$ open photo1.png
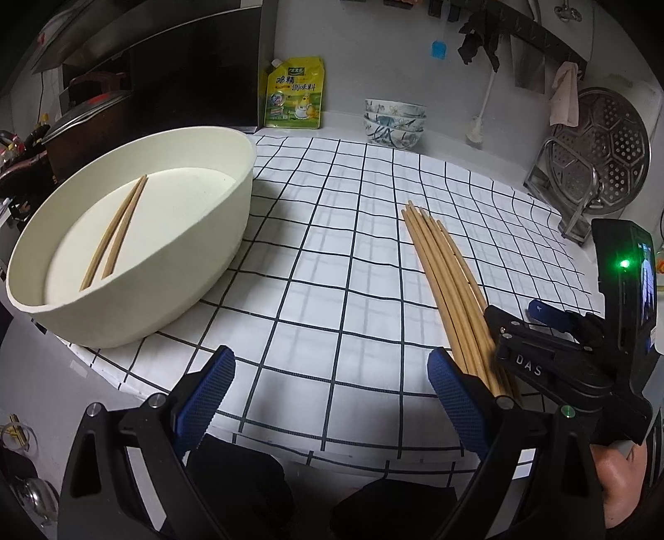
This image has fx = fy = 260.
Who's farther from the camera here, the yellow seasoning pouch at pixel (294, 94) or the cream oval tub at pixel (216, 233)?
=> The yellow seasoning pouch
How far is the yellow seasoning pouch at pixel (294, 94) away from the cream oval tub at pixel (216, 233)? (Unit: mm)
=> 474 millimeters
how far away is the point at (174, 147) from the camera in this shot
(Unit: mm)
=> 259 millimeters
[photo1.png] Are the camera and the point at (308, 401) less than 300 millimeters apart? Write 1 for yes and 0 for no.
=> 1
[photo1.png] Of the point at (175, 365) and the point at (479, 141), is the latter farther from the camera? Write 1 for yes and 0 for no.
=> 1
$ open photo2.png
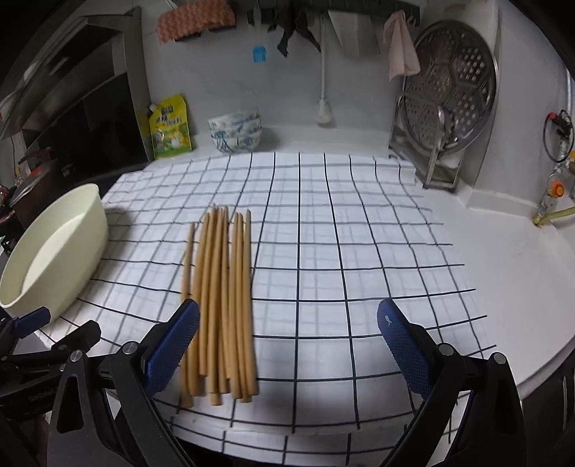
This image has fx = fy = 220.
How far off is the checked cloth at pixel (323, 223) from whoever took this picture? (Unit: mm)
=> 286 millimeters
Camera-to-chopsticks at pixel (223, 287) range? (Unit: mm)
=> 212 millimeters
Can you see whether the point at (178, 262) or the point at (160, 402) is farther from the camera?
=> The point at (178, 262)
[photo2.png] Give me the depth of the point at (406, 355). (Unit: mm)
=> 72 millimeters
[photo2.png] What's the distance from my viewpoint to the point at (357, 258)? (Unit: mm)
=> 241 millimeters
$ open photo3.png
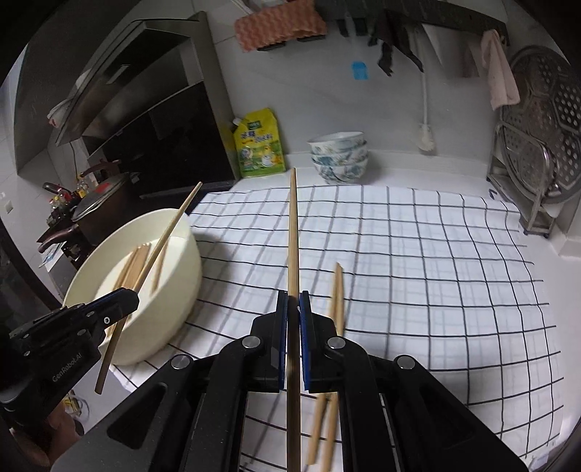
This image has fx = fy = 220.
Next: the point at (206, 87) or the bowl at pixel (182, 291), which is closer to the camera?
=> The bowl at pixel (182, 291)
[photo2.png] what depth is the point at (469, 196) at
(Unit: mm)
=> 306 millimeters
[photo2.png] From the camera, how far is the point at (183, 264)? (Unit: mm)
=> 241 millimeters
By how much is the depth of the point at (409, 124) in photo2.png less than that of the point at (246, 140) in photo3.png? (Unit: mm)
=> 138 millimeters
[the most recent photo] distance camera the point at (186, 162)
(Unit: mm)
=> 567 millimeters
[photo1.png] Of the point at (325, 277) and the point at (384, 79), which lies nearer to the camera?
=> The point at (325, 277)
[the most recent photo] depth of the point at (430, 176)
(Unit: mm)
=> 424 millimeters
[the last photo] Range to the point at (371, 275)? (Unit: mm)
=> 265 millimeters
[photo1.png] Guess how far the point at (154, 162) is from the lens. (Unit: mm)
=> 261 millimeters
